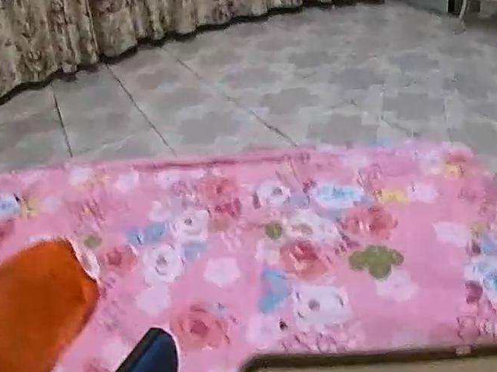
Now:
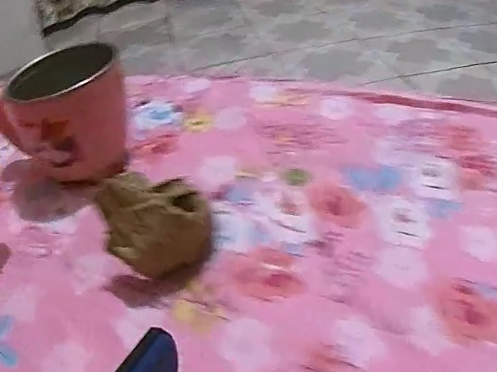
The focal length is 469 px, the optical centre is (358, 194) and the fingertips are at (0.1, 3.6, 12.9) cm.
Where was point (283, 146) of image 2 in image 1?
[85, 219]
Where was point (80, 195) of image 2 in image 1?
out of view
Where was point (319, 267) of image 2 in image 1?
[98, 306]
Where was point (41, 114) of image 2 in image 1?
out of view
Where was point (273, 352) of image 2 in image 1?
[64, 370]
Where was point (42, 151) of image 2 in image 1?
out of view
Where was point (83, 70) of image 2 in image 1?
out of view
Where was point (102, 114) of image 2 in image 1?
out of view
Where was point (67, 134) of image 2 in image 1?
out of view
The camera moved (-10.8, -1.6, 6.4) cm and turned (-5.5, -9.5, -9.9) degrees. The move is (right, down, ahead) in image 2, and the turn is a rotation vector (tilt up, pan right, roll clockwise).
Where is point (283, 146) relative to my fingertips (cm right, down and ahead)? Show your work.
In image 1: (85, 219)
Lens distortion: too large to triangulate
Depth ≈ 28.7 cm
Right of the camera = (x − centre x) × depth ÷ focal length = (283 − 358) × 28.7 ÷ 469 = -4.6 cm
Down from the camera = (y − centre y) × depth ÷ focal length = (146 − 194) × 28.7 ÷ 469 = -2.9 cm
Offset = (right, down, depth) − fingertips = (-4.6, -2.9, 28.7) − (0.1, 3.6, 12.9) = (-4.7, -6.5, 15.8) cm
Between the fingers? no
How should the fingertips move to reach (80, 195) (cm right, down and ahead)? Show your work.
In image 1: out of view, so can't triangulate
Depth ≈ 25.2 cm
Right of the camera ≈ -17.1 cm
Down from the camera ≈ 0.1 cm
Offset = (right, down, depth) − fingertips = (-17.1, 0.1, 25.2) − (0.1, 3.6, 12.9) = (-17.2, -3.5, 12.3) cm
Between the fingers? no
